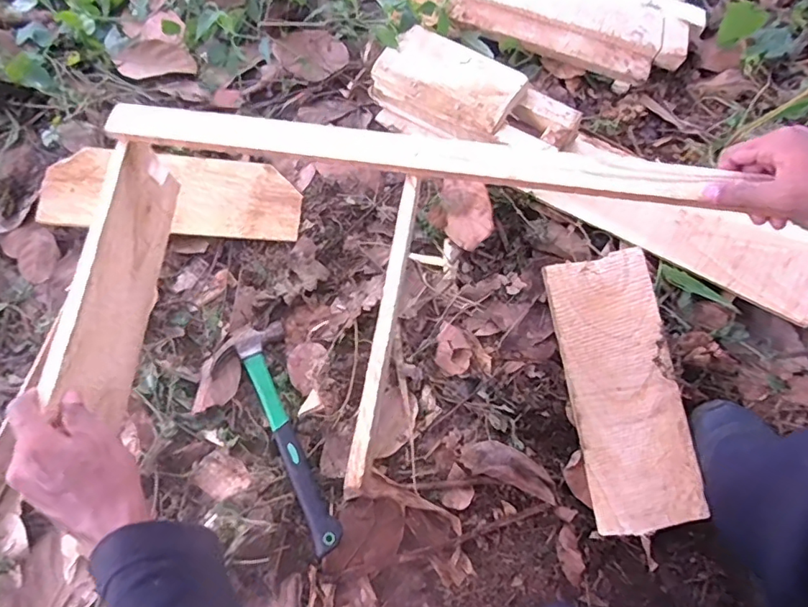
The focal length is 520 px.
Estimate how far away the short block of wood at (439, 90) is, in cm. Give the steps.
Opposite edges: (379, 55), (510, 111)
Real size ≈ 18.7 cm
Apparent size = √((510 - 379)² + (111 - 55)²) = 142 px
Depth = focal length · real size / apparent size = 520 · 18.7 / 142 = 68.5 cm
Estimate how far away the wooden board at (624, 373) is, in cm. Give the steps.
Opposite edges: (595, 260), (655, 531)
Real size ≈ 32.4 cm
Apparent size = √((655 - 595)² + (531 - 260)²) = 278 px
Depth = focal length · real size / apparent size = 520 · 32.4 / 278 = 60.6 cm
